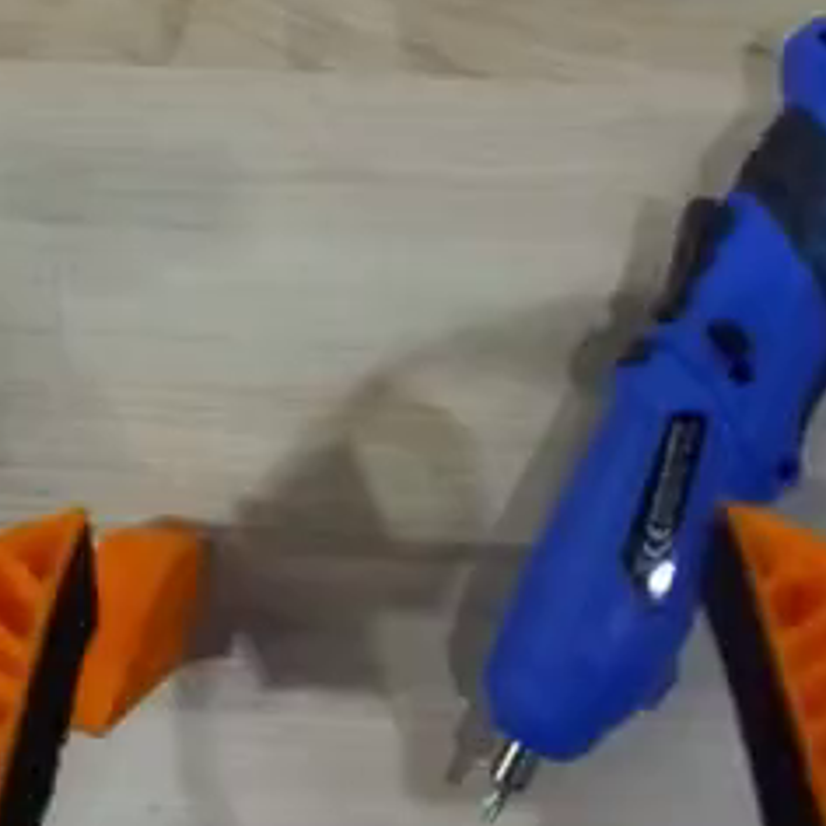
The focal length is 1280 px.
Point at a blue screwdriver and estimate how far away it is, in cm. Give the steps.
Position in the image: (715, 428)
Opposite edges: (609, 382), (797, 467)
Size in pixels = √((797 - 609)² + (467 - 382)²) = 206 px
True size ≈ 5.3 cm
Distance from the camera = focal length × true size / size in pixels = 1280 × 5.3 / 206 = 32.9 cm
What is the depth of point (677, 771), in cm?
36.3
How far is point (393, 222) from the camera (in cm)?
36.2
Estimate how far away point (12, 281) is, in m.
0.367
